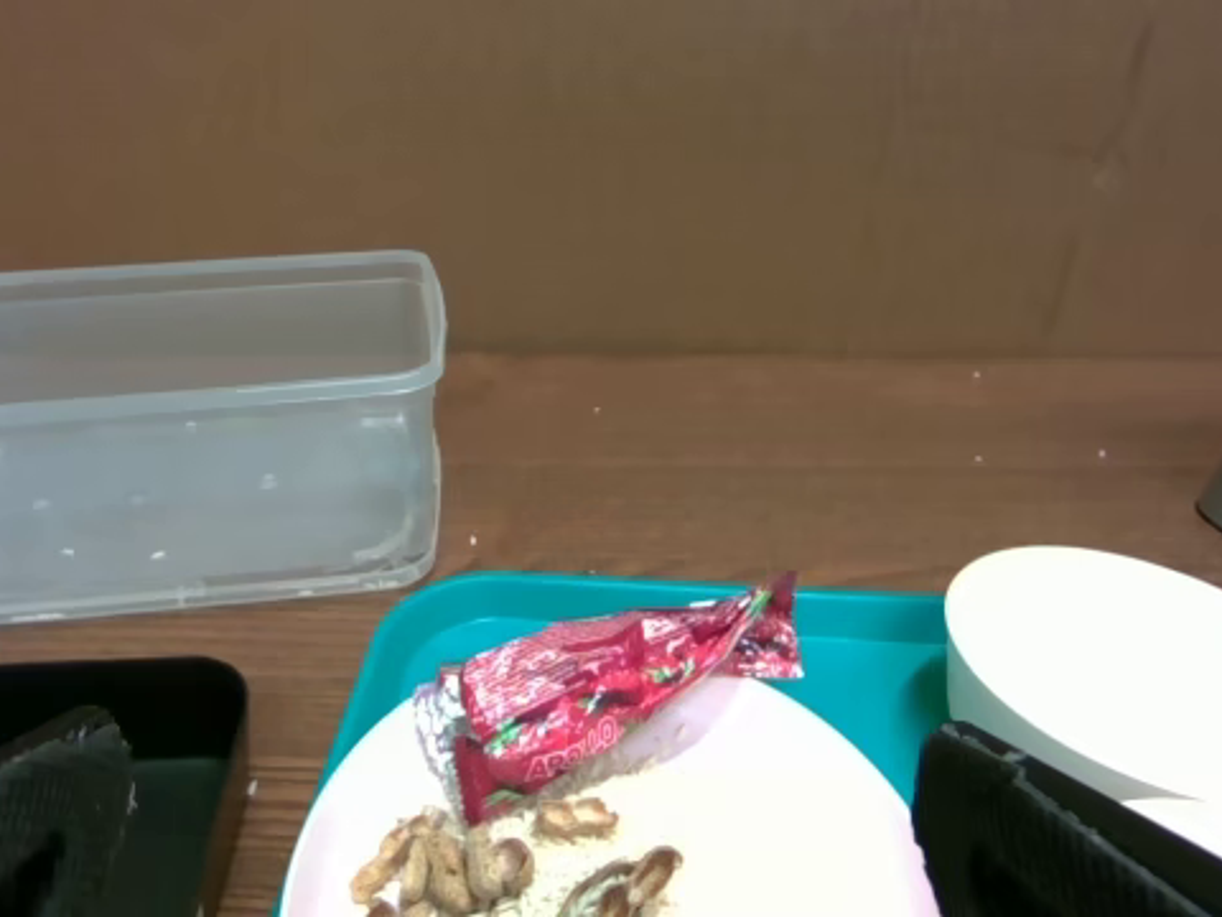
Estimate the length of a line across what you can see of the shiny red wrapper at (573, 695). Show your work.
Actual size ≈ 13.7 cm
Opposite edges: (432, 761), (792, 593)
Apparent size = √((792 − 432)² + (761 − 593)²) = 397 px
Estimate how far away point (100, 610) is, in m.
0.37
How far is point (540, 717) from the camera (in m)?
0.25
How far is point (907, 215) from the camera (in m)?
0.55
